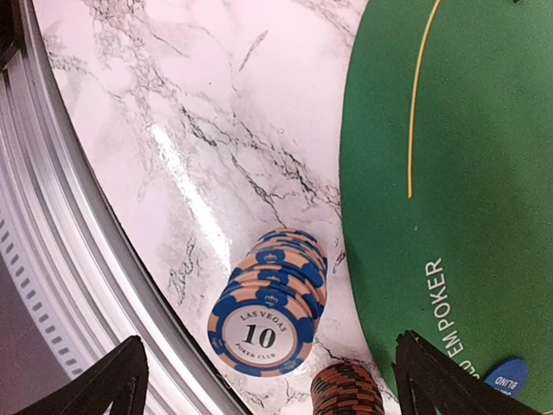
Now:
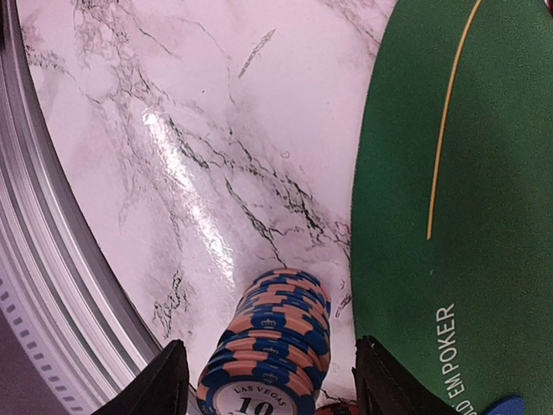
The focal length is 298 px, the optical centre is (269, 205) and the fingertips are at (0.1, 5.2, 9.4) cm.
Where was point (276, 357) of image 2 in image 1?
[278, 284]
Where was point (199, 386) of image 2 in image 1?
[210, 318]
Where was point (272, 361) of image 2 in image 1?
[274, 286]
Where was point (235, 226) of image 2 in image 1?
[240, 193]
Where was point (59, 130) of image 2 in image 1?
[83, 123]
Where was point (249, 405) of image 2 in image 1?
[254, 332]
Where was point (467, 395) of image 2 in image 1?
[467, 354]
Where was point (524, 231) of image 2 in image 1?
[502, 189]
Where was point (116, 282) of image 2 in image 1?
[134, 254]
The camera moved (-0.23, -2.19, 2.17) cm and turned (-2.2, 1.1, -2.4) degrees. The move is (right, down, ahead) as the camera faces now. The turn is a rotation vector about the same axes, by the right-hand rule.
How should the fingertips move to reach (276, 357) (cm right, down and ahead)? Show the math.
In image 1: (278, 284)
Lens distortion: too large to triangulate
Depth by eye ≈ 8.0 cm
Right of the camera ≈ 0.2 cm
Down from the camera ≈ 4.5 cm
Offset = (right, down, depth) − fingertips = (0.2, 4.5, 8.0) − (0.1, 5.2, 9.4) = (0.1, -0.7, -1.4) cm
If I closed now, would that point be between the fingertips? maybe
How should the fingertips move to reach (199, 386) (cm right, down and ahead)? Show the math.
In image 1: (210, 318)
Lens distortion: too large to triangulate
Depth by eye ≈ 8.2 cm
Right of the camera ≈ -2.3 cm
Down from the camera ≈ 5.8 cm
Offset = (right, down, depth) − fingertips = (-2.3, 5.8, 8.2) − (0.1, 5.2, 9.4) = (-2.4, 0.6, -1.2) cm
If I closed now, would that point be between the fingertips? maybe
